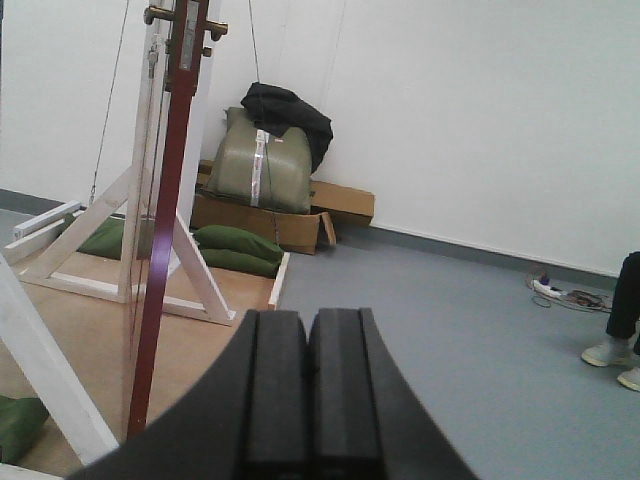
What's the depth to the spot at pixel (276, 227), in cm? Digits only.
286.4
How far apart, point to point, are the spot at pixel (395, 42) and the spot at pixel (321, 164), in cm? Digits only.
91.8
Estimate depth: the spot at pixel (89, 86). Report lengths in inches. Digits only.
109.6
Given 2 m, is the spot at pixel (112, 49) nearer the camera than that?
No
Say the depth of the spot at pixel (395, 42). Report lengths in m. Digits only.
3.187
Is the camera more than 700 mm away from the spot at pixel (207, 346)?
Yes
